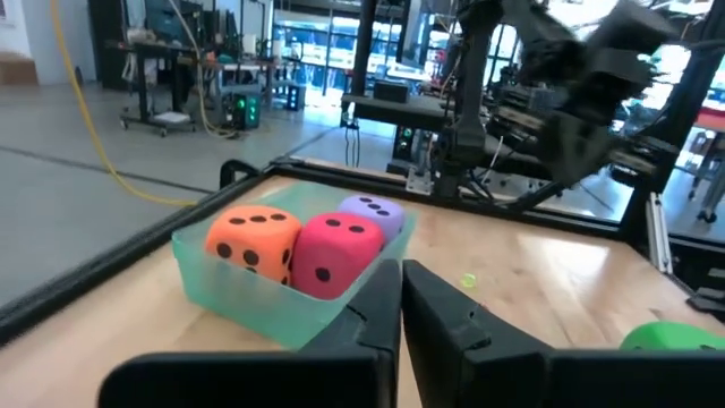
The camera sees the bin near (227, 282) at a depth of 33.2 cm.
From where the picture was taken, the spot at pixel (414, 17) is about 110.5 cm away.
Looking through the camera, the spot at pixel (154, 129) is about 440.2 cm away.
